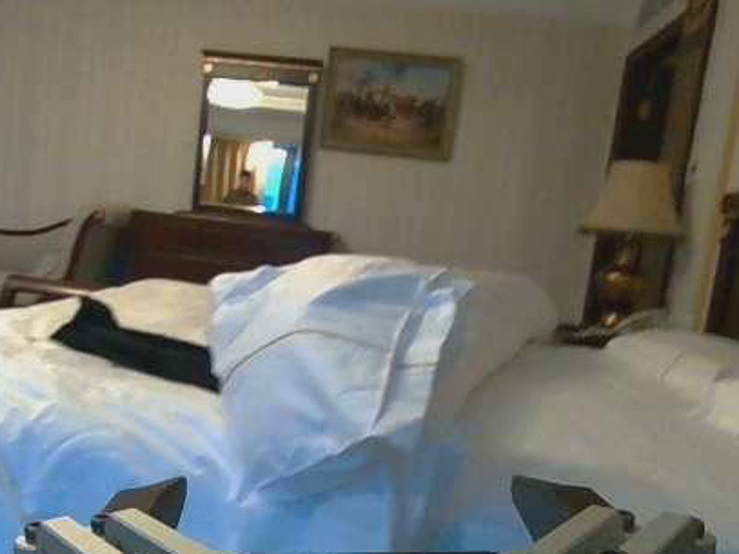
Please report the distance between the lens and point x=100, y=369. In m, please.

1.10 m

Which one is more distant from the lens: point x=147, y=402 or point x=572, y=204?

point x=572, y=204

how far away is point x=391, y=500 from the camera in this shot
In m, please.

0.80 m

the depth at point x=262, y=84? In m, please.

4.37 m

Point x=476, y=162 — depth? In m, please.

4.42 m

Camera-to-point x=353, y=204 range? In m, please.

4.44 m

